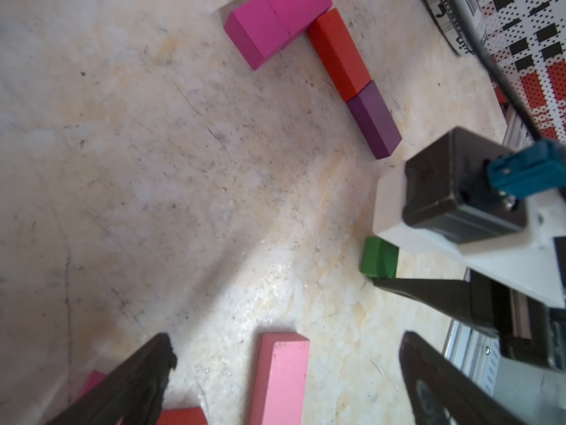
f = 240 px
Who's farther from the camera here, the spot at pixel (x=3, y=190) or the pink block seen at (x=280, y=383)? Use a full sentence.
Of the spot at pixel (x=3, y=190) and the pink block seen at (x=280, y=383), the one farther from the camera is the pink block seen at (x=280, y=383).

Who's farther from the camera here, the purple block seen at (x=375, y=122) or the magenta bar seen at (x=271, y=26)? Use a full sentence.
Of the purple block seen at (x=375, y=122) and the magenta bar seen at (x=271, y=26), the one farther from the camera is the purple block.

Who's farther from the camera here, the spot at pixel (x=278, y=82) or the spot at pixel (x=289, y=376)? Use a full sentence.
Of the spot at pixel (x=278, y=82) and the spot at pixel (x=289, y=376), the one farther from the camera is the spot at pixel (x=278, y=82).

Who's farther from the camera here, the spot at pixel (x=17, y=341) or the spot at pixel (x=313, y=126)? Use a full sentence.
Of the spot at pixel (x=17, y=341) and the spot at pixel (x=313, y=126), the one farther from the camera is the spot at pixel (x=313, y=126).

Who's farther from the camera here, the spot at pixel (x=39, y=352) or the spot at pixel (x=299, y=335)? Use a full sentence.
Of the spot at pixel (x=39, y=352) and the spot at pixel (x=299, y=335), the one farther from the camera is the spot at pixel (x=299, y=335).

